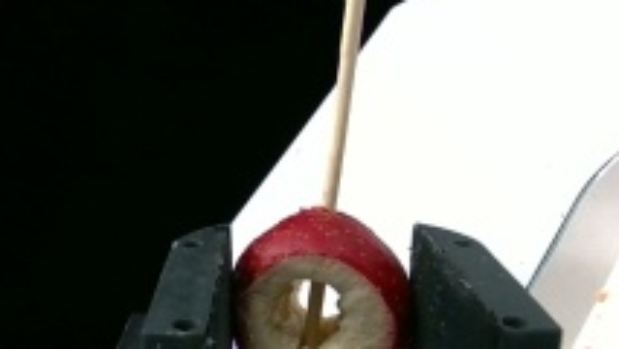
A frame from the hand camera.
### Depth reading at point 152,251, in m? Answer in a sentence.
Looking through the camera, point 152,251 is about 1.26 metres away.

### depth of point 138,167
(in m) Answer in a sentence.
The z-distance from the camera to point 138,167 is 1.26 metres.

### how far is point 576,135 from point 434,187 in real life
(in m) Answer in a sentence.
As the crow flies, point 434,187 to point 576,135 is 0.07 metres.

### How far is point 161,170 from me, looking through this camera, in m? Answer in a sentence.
Looking through the camera, point 161,170 is about 1.28 metres away.

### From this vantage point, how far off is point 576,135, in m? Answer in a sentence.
Point 576,135 lies at roughly 0.25 metres from the camera.

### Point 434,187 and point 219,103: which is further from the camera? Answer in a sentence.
Of point 434,187 and point 219,103, the one sitting further away is point 219,103.

